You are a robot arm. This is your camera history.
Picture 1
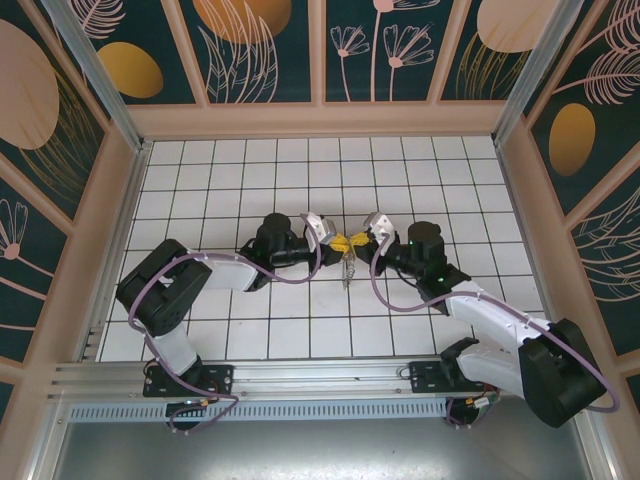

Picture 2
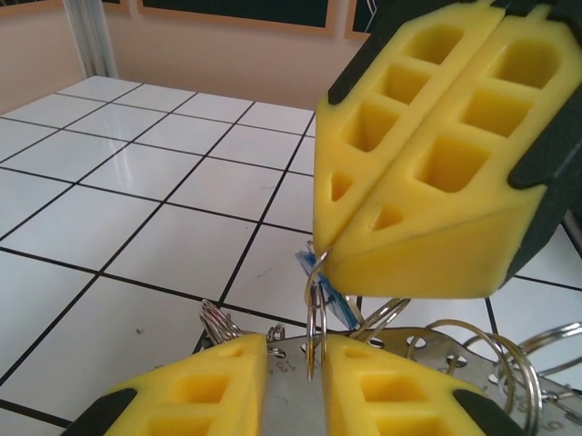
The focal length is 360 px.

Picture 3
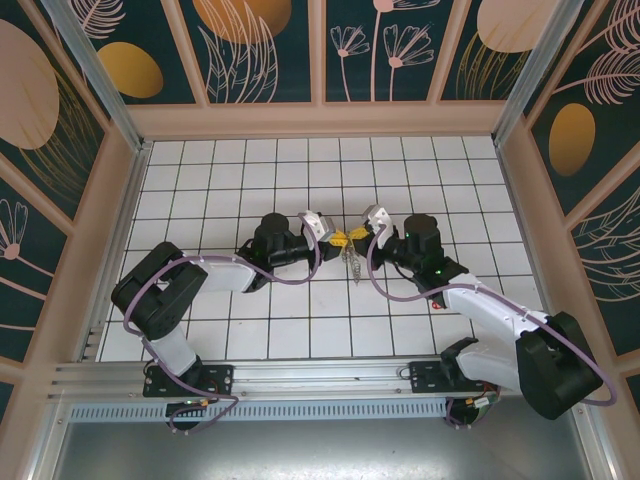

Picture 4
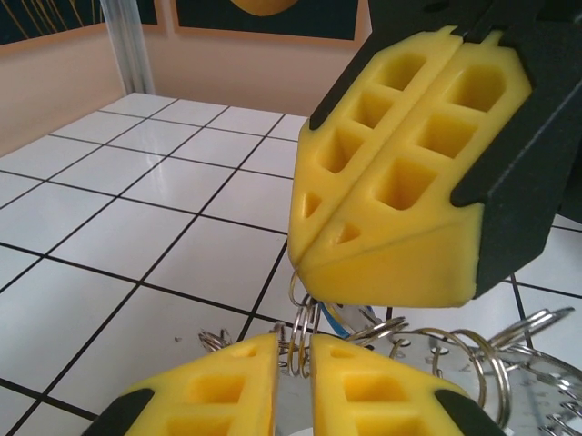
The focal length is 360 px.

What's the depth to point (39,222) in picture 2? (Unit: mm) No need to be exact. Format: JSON {"value_mm": 320}
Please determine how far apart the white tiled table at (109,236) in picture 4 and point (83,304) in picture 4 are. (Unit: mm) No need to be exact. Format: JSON {"value_mm": 83}
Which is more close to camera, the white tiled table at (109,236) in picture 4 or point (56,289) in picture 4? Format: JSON {"value": "point (56,289) in picture 4"}
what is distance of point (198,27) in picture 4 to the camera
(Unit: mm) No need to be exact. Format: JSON {"value_mm": 619}
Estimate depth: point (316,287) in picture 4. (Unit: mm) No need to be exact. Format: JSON {"value_mm": 83}
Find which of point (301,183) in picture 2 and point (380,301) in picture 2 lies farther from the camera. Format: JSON {"value": "point (301,183) in picture 2"}
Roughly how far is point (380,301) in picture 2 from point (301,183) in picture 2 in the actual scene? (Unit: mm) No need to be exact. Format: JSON {"value_mm": 172}
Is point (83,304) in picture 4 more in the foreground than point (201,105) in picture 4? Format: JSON {"value": true}
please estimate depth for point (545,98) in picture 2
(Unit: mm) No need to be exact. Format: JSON {"value_mm": 63}
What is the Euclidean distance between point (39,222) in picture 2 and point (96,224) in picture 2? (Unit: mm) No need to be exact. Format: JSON {"value_mm": 50}
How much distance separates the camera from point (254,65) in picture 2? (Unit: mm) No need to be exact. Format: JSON {"value_mm": 605}
